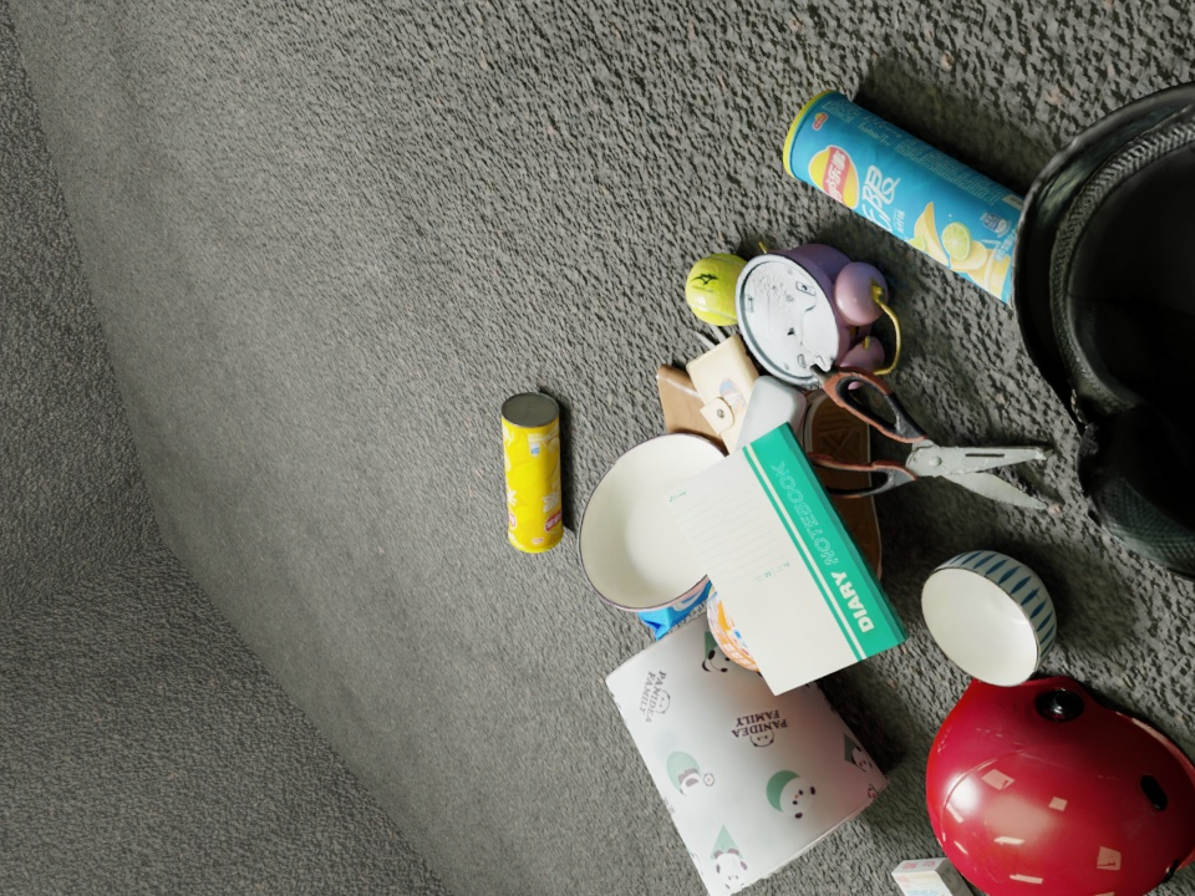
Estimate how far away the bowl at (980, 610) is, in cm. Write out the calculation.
Endpoints: (923, 616), (1056, 616)
Actual span ≈ 11.2 cm
Apparent span = 1056 − 923 = 133 px
Focal length ≈ 1140 px
Depth = focal length × actual span / apparent span = 1140 × 11.2 / 133 = 96.0 cm
